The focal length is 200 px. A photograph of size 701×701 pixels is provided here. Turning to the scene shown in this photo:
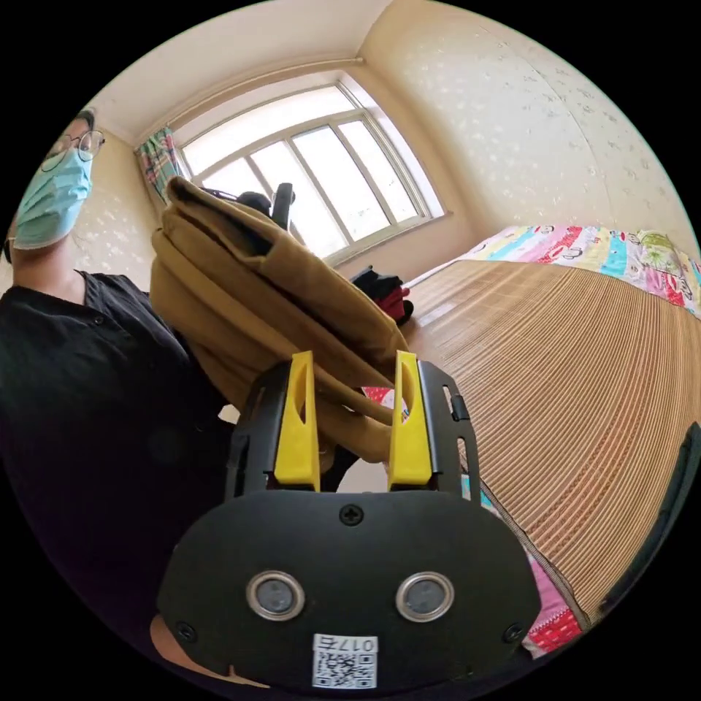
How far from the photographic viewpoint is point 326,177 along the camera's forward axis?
77.36 inches

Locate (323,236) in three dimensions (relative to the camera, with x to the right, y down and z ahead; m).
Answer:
(-0.320, -1.467, 2.239)

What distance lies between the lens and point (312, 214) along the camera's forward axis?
2.125m

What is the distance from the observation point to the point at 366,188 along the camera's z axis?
2.095 m

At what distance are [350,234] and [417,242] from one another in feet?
2.705

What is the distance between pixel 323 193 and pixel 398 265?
1285 millimetres

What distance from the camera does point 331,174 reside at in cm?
195.8

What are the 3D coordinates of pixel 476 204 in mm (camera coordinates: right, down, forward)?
(1591, -1898, 1844)

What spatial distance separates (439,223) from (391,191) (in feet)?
2.566

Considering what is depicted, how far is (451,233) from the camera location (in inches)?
82.91

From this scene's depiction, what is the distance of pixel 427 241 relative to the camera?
2.130 metres

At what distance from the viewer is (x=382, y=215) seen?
2.254m

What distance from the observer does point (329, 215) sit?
2.157 m

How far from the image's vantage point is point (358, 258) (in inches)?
84.78

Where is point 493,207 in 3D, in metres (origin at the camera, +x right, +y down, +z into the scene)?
(1.684, -1.740, 1.654)
